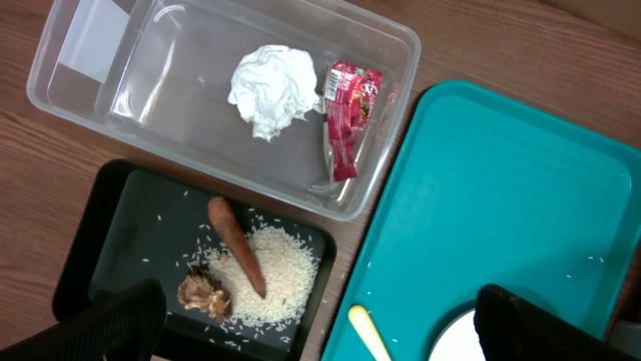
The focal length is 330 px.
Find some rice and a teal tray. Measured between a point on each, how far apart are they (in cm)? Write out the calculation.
Rice: pixel (285, 260), depth ~ 38.4 cm
Teal tray: pixel (511, 205), depth ~ 39.7 cm
Offset across the image ~ 28.2 cm
Depth offset = 39.7 - 38.4 = 1.3 cm
Straight-line distance = sqrt(offset across the image**2 + depth offset**2) = sqrt(28.2**2 + 1.3**2) = 28.2 cm
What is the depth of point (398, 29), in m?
0.292
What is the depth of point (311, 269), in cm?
38.6
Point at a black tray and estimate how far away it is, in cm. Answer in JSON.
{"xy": [123, 236], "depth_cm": 38.1}
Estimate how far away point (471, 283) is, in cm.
39.3
